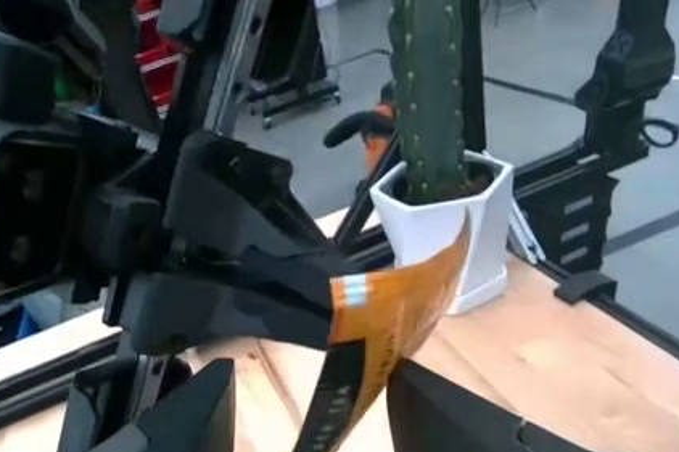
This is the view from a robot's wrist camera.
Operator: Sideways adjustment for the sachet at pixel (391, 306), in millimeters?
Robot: right by 12 mm
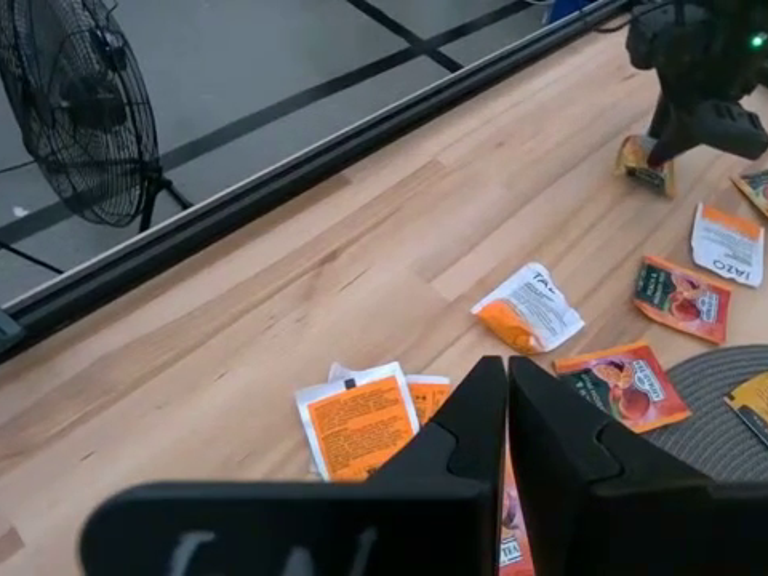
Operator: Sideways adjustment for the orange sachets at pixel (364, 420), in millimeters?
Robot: left by 69 mm
